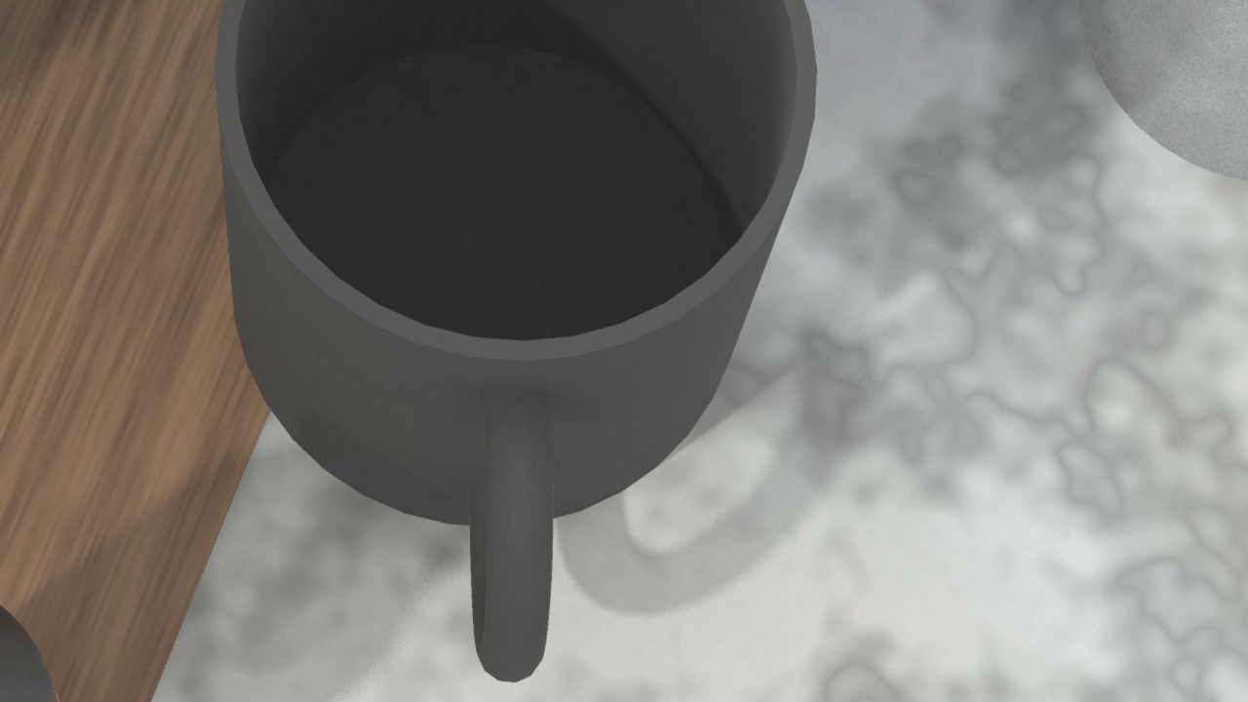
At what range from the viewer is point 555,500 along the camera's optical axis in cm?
66.7

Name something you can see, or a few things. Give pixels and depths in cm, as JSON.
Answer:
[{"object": "mug", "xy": [503, 236], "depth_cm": 68.9}]

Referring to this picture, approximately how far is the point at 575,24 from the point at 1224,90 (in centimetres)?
11.0

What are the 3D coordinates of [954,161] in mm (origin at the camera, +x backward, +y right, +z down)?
(-703, 58, -33)

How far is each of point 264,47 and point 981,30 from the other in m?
0.148

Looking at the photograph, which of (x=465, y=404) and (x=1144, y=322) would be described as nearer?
(x=465, y=404)

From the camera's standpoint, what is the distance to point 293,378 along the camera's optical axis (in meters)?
0.640

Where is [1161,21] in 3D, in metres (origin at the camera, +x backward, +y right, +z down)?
(-0.669, 0.090, -0.055)

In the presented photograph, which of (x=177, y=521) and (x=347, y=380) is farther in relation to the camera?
(x=177, y=521)

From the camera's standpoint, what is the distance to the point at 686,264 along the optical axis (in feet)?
2.263

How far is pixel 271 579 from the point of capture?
67.5 centimetres

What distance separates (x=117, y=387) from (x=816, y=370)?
4.73 inches

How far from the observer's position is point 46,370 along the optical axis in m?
0.681

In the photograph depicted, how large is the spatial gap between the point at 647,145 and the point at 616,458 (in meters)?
0.068

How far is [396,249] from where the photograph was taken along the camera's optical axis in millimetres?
687

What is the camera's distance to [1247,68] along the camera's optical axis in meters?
0.659

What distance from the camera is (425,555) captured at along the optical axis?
678mm
